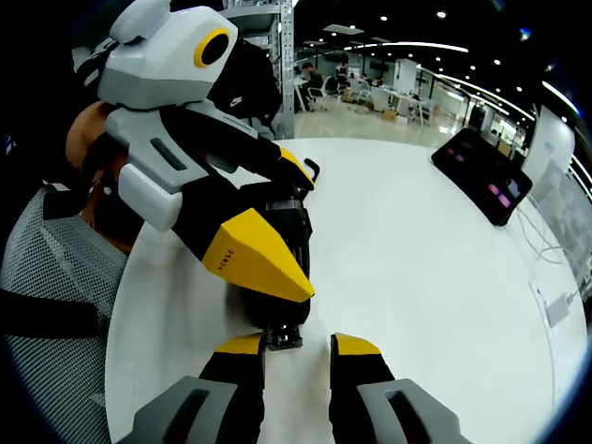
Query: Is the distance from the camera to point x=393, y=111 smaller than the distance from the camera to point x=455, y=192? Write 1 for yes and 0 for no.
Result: 0
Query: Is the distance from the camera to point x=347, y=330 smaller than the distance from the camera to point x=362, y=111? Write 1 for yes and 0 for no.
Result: 1
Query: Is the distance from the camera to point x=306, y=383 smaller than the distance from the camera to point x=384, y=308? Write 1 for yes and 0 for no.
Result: 1
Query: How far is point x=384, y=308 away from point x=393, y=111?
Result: approx. 414.8 centimetres
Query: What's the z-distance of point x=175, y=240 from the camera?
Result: approx. 21.7 centimetres
